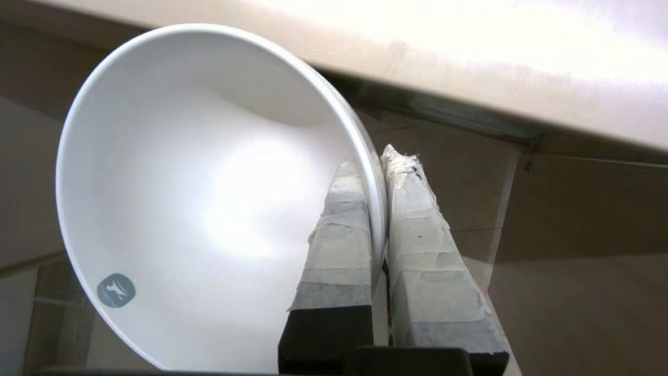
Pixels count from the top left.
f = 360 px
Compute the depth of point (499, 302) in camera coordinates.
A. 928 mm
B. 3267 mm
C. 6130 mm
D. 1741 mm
A
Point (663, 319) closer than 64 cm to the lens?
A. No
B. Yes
B
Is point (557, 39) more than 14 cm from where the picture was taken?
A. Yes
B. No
A
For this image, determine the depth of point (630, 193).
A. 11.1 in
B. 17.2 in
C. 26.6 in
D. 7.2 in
B
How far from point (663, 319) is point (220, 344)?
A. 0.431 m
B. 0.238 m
A
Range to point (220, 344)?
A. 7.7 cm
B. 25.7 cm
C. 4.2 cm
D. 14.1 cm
D
